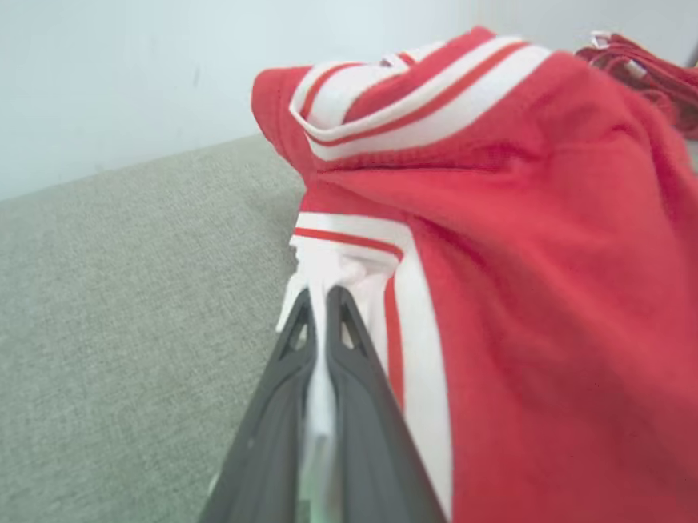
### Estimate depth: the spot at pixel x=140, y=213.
about 8.2 in

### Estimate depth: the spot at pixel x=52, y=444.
about 4.3 in

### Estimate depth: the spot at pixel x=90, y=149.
about 14.9 in

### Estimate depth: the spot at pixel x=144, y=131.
about 15.8 in

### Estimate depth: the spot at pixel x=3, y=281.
about 6.3 in

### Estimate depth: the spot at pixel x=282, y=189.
about 9.2 in

